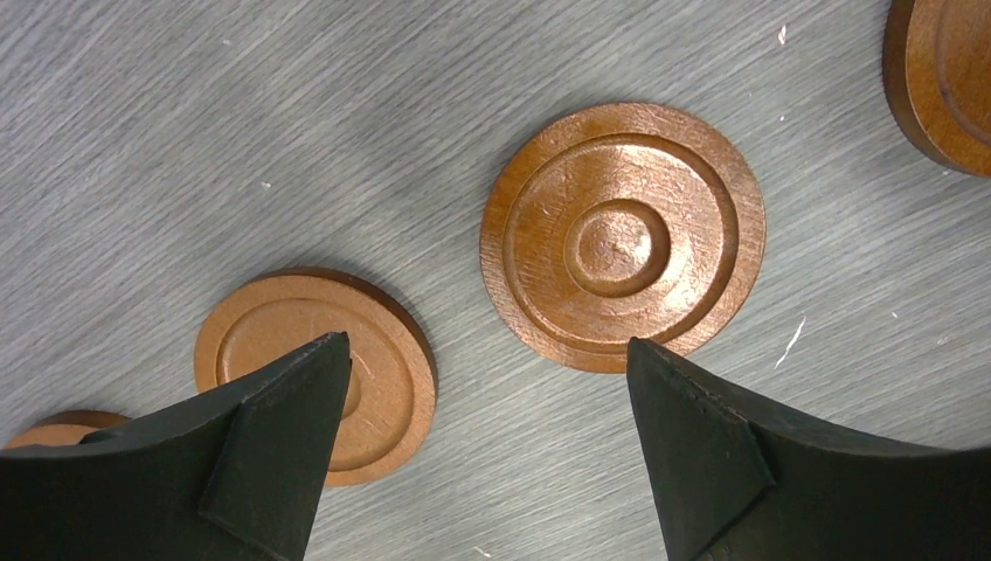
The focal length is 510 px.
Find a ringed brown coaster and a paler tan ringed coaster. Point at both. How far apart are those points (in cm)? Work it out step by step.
Ringed brown coaster: at (621, 244), depth ~ 20.1 cm
Paler tan ringed coaster: at (297, 304), depth ~ 21.4 cm
Gap in the image plane ~ 13.6 cm
Depth gap = 21.4 - 20.1 = 1.3 cm
Straight-line distance = sqrt(gap in the image plane**2 + depth gap**2) = sqrt(13.6**2 + 1.3**2) = 13.7 cm
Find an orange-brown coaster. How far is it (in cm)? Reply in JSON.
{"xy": [60, 431], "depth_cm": 24.3}
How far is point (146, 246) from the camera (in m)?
0.217
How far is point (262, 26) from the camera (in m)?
0.183
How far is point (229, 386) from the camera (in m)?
0.101
